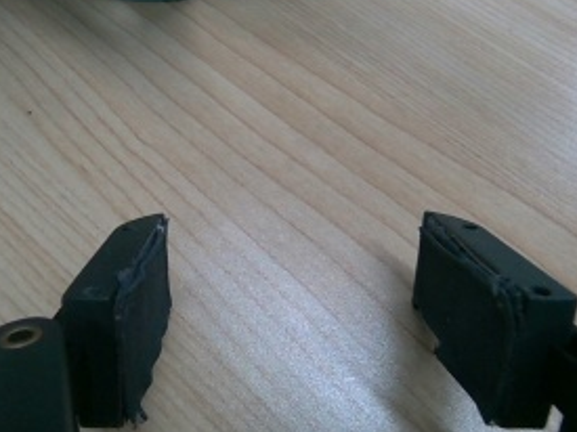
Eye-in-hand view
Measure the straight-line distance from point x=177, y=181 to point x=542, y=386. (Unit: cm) 9.4 cm.
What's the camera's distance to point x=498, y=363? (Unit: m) 0.071 m.
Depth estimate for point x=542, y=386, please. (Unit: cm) 7.1 cm.
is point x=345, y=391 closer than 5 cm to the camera Nope.
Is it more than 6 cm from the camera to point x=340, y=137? Yep.
